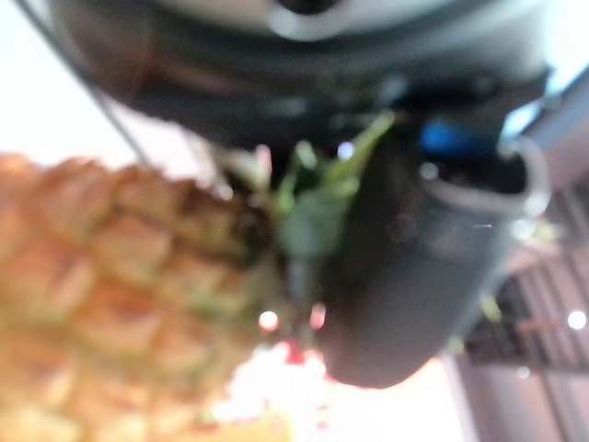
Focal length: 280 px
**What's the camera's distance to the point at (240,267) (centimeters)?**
around 7.2 cm

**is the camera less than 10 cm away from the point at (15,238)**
yep

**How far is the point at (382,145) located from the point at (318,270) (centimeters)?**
around 3.3 cm

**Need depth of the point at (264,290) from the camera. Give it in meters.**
around 0.074 m

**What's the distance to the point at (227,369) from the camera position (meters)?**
around 0.070 m

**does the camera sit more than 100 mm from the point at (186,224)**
nope

